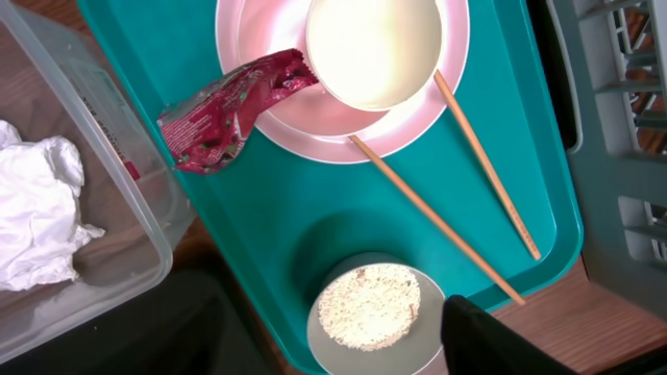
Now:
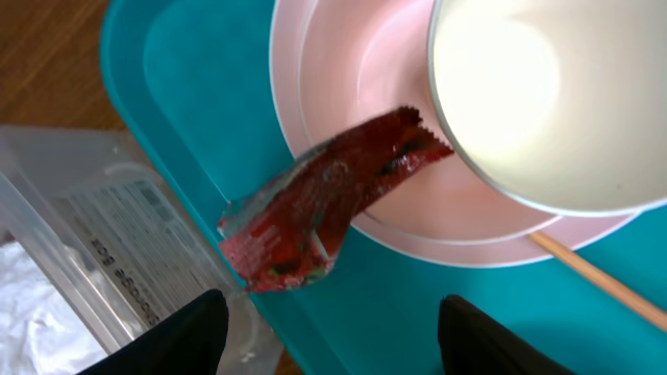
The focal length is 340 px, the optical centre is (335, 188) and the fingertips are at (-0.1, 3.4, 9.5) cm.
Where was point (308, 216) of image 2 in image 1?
[234, 106]
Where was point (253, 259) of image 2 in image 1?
[188, 139]
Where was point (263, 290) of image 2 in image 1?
[187, 168]
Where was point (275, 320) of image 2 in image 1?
[193, 193]
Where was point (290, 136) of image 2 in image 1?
[223, 58]
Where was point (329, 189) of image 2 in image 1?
[250, 86]
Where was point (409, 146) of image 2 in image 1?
[295, 73]
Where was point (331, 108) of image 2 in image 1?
[255, 45]
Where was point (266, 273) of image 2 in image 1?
[197, 147]
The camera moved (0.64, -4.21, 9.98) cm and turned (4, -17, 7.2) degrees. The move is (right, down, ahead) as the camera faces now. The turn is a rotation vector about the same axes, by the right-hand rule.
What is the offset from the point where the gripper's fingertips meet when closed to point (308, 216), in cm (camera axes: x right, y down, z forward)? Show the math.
Same point in image 1: (234, 106)
Lens distortion: small
Without the rotation = (234, 106) rotated by (-4, 17, -7.2) degrees = (331, 140)
Parallax in y = 140 - 216 = -76 px
Pixels from centre = 140 - 188 = -48 px
Depth = (focal length * move down - pixels from centre * move ahead) / parallax = (340 * (-4.21) - (-48) * 9.98) / (-76) = (-1431.4 - (-479.04)) / (-76) = -952.36 / (-76) = 12.5 cm
Right of the camera = (x - centre x) * depth / focal length = (308 - 335) * 12.5 / 340 = -1.0 cm
Down from the camera = (y - centre y) * depth / focal length = (216 - 188) * 12.5 / 340 = 1.0 cm
Offset = (right, down, depth) - fingertips = (-1.0, 1.0, 12.5) - (-0.1, 3.4, 9.5) = (-0.9, -2.4, 3.0) cm
Between the fingers? no
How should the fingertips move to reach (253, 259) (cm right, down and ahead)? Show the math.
Same point in image 1: (188, 139)
Lens distortion: small
Without the rotation = (188, 139) rotated by (-4, 17, -7.2) degrees = (294, 177)
Parallax in y = 177 - 259 = -82 px
Pixels from centre = 177 - 188 = -11 px
Depth = (focal length * move down - pixels from centre * move ahead) / parallax = (340 * (-4.21) - (-11) * 9.98) / (-82) = (-1431.4 - (-109.78)) / (-82) = -1321.62 / (-82) = 16.1 cm
Right of the camera = (x - centre x) * depth / focal length = (253 - 335) * 16.1 / 340 = -3.9 cm
Down from the camera = (y - centre y) * depth / focal length = (259 - 188) * 16.1 / 340 = 3.4 cm
Offset = (right, down, depth) - fingertips = (-3.9, 3.4, 16.1) - (-0.1, 3.4, 9.5) = (-3.8, 0.0, 6.6) cm
Between the fingers? no
